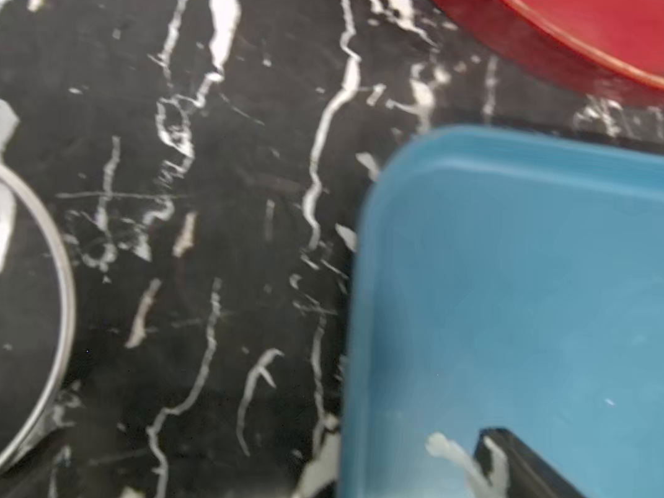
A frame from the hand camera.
Q1. Tell me the distance from the camera to point (456, 219). Give it in centimeters.
A1. 13.6

Q2. What's the range from the camera to point (588, 26)? Give it in centimeters.
A2. 15.8

Q3. How far is point (596, 117) from me, looking through this camera? Give it in centimeters.
A3. 15.9

Q4. Determine the distance from point (403, 68) to point (596, 117). Give it in centimeters.
A4. 7.4

